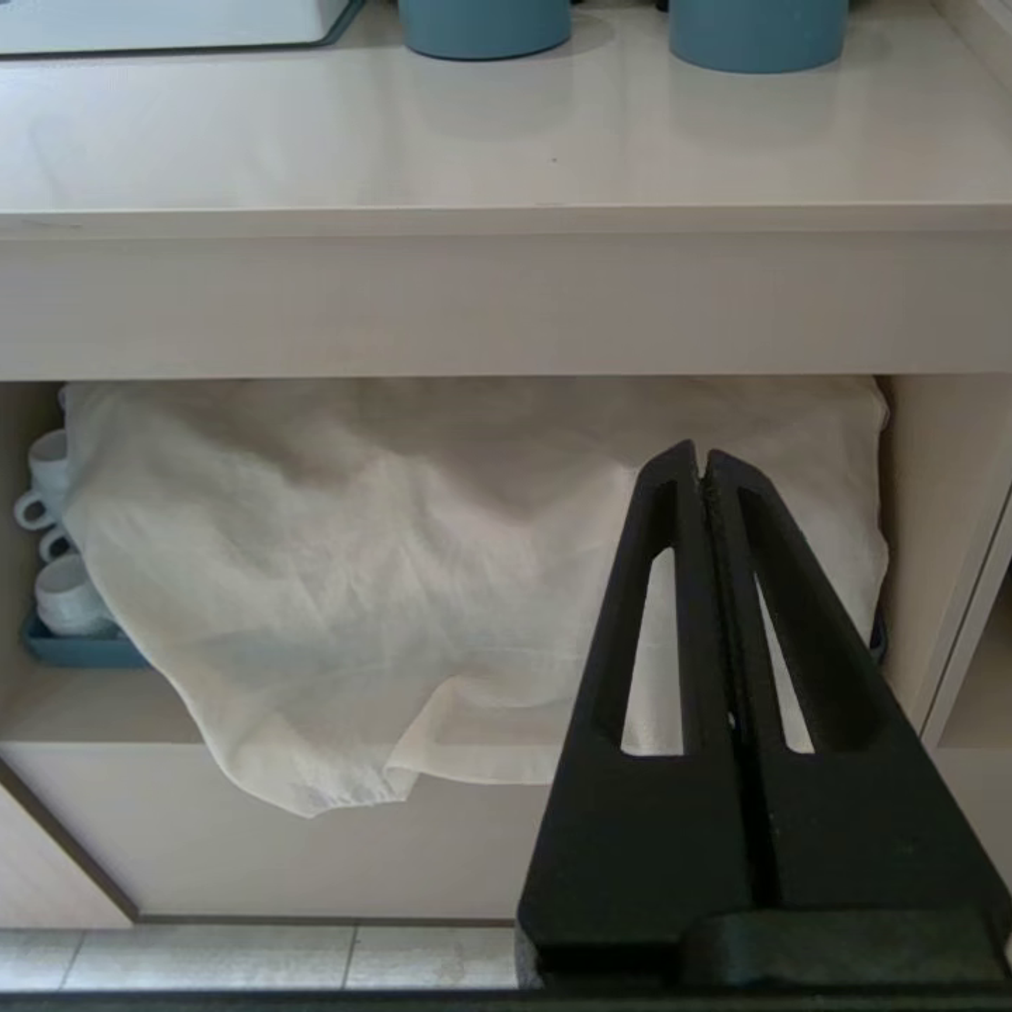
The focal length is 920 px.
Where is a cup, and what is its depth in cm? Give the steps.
Position in the image: (68, 602)
Endpoints: (48, 564), (87, 636)
Size in the image = sqrt((87 - 48)^2 + (636 - 564)^2) = 82 px
Real size ≈ 7.5 cm
Distance = focal length * real size / size in the image = 920 * 7.5 / 82 = 84.1 cm
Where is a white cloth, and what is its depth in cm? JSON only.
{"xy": [349, 532], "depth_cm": 76.5}
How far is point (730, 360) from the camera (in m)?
0.519
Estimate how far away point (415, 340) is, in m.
0.510
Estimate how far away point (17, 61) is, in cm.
64.0
